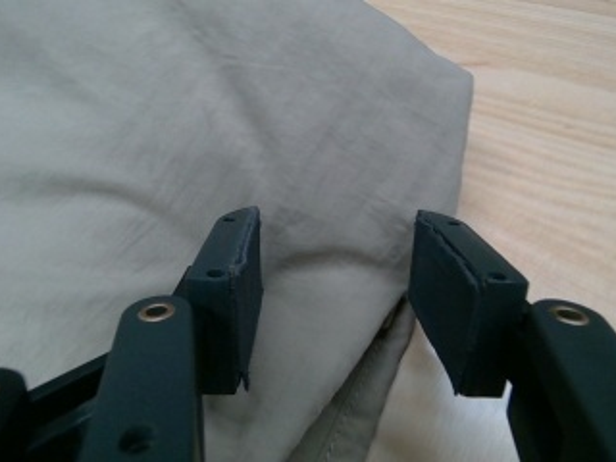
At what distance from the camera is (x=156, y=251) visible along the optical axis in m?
0.120

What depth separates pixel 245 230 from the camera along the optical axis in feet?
0.299

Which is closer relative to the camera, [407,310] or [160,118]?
[407,310]

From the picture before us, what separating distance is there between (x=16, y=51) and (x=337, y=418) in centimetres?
18.6

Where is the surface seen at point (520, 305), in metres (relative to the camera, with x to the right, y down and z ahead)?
(0.035, 0.012, 0.069)

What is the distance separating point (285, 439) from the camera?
84mm

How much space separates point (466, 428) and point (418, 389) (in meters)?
0.013

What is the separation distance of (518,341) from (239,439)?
0.186ft

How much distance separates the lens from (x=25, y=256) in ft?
0.385

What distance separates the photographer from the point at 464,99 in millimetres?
138

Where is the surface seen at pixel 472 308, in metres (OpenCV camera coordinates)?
(0.028, 0.013, 0.071)

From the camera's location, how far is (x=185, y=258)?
117mm

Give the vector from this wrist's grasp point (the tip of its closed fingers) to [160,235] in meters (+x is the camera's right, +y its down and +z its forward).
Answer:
(-0.051, -0.005, 0.011)

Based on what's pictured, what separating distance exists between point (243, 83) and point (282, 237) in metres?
0.069

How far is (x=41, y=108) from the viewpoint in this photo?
6.27 inches

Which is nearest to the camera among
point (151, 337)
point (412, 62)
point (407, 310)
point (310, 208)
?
point (151, 337)

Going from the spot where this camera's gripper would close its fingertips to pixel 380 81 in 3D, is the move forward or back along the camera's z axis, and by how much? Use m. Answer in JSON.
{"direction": "forward", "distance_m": 0.033}

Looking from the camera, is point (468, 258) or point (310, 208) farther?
point (310, 208)

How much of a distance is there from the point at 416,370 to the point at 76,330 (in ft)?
0.280

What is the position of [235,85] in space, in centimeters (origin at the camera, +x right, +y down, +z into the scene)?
(-2.7, -5.3, 15.3)

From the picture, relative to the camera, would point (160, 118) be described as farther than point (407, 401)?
Yes

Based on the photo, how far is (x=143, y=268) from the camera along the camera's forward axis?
0.380 ft

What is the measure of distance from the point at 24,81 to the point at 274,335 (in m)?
0.150

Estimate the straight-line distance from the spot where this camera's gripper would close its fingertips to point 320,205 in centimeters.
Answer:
1.6

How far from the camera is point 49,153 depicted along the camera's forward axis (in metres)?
0.146

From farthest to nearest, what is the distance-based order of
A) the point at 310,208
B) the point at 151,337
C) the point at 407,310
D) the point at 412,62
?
the point at 412,62 → the point at 310,208 → the point at 407,310 → the point at 151,337

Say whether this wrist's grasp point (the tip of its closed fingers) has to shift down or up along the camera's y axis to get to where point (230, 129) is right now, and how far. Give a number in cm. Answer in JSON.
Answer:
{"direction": "up", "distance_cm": 4.1}
